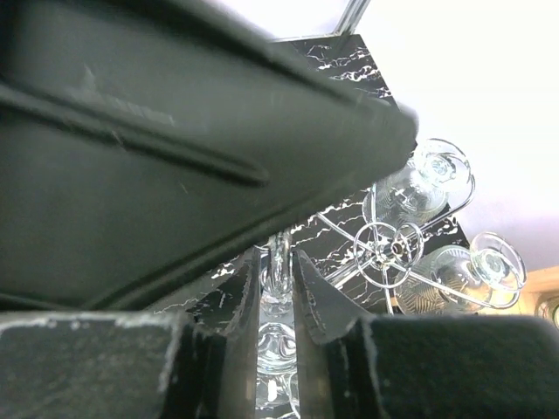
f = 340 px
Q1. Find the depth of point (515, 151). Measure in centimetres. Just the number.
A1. 58.3

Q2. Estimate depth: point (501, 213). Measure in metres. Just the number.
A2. 0.638

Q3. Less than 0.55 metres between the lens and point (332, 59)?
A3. no

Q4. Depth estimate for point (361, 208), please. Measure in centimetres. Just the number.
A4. 67.9

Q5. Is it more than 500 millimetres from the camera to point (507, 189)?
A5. yes

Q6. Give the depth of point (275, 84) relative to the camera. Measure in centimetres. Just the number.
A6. 6.5

